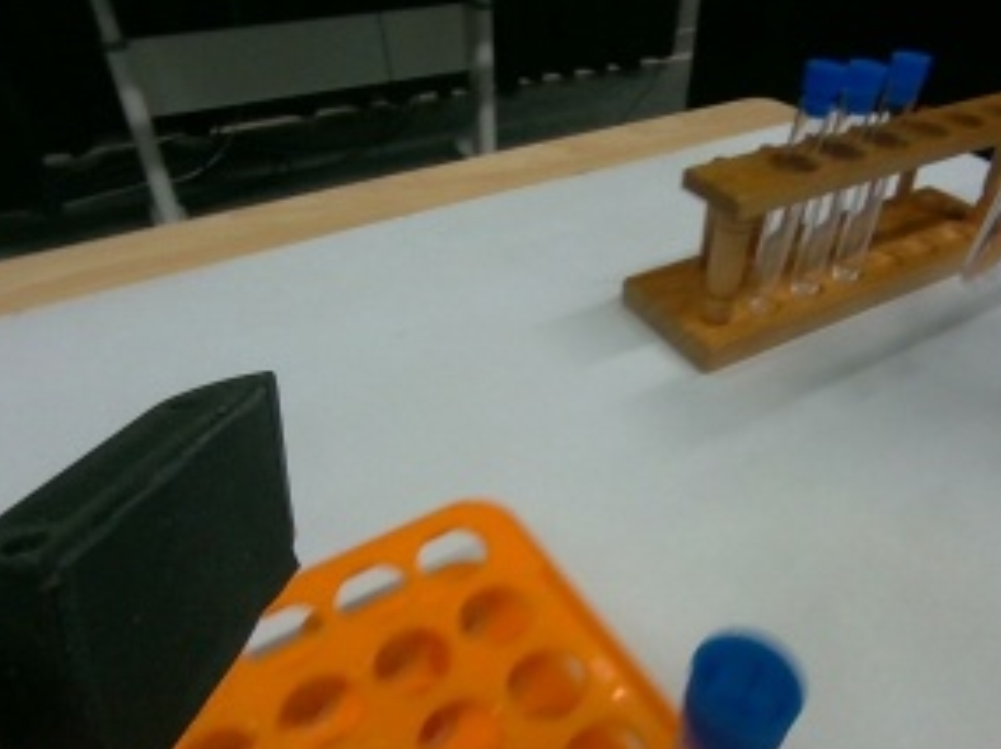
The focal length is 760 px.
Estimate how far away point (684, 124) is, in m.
0.641
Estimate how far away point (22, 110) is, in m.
1.346
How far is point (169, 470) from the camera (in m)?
0.067
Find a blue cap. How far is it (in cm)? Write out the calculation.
Location: (747, 698)
Endpoints: (689, 696), (791, 719)
Apparent span = sqrt((791 - 689)^2 + (719 - 696)^2) = 105 px
Actual span: about 1.4 cm
Depth = focal length * actual span / apparent span = 760 * 1.4 / 105 = 10.1 cm
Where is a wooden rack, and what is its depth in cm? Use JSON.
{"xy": [691, 295], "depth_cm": 37.0}
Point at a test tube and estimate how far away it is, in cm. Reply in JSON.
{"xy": [817, 82], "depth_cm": 30.4}
